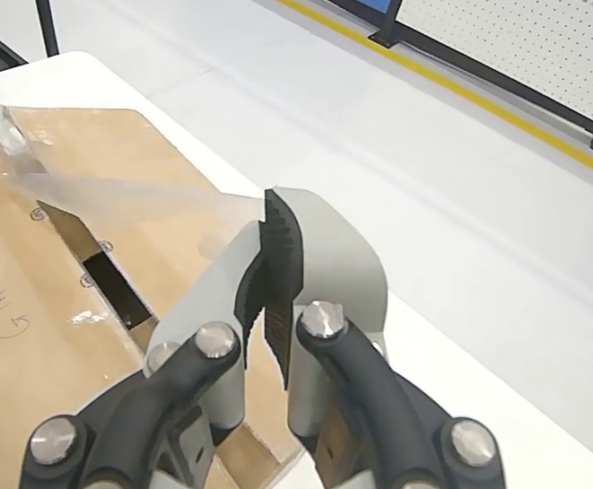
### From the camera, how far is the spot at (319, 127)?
1.65 metres

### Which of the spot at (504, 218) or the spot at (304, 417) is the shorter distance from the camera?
The spot at (304, 417)

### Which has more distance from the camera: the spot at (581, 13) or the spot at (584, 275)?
The spot at (581, 13)

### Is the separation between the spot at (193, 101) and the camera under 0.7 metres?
No

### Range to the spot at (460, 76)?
2.18 metres

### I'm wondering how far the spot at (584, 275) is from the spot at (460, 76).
1.19 metres

